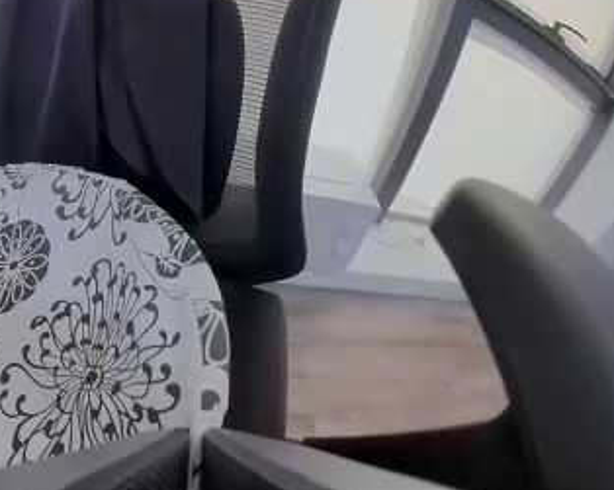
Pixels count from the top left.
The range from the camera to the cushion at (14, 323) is 105 millimetres.
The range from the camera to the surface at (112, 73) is 185 millimetres.
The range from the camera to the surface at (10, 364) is 95 millimetres.
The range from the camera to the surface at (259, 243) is 283 millimetres.
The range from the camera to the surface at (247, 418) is 208 millimetres.
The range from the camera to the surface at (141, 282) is 130 millimetres.
